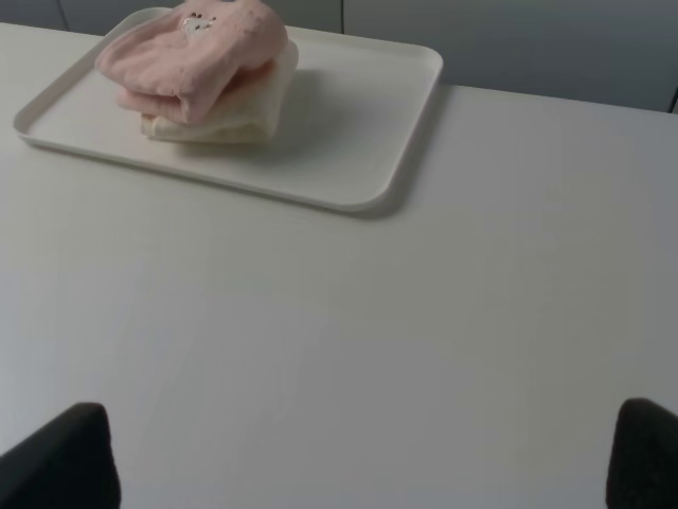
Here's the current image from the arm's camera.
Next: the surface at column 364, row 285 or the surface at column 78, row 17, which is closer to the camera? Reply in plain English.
Of the surface at column 78, row 17 and the surface at column 364, row 285, the one nearer the lens is the surface at column 364, row 285.
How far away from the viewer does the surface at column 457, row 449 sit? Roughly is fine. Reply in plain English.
The depth at the surface at column 457, row 449 is 391 mm.
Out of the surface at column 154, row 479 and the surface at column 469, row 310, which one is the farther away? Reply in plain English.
From the camera's viewpoint, the farther of the surface at column 154, row 479 and the surface at column 469, row 310 is the surface at column 469, row 310.
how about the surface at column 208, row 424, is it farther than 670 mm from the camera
nope
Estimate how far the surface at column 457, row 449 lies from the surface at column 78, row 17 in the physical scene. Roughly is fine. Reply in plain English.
The Euclidean distance from the surface at column 78, row 17 to the surface at column 457, row 449 measures 727 mm.
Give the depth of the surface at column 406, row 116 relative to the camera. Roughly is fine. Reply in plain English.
The estimated depth of the surface at column 406, row 116 from the camera is 601 mm.
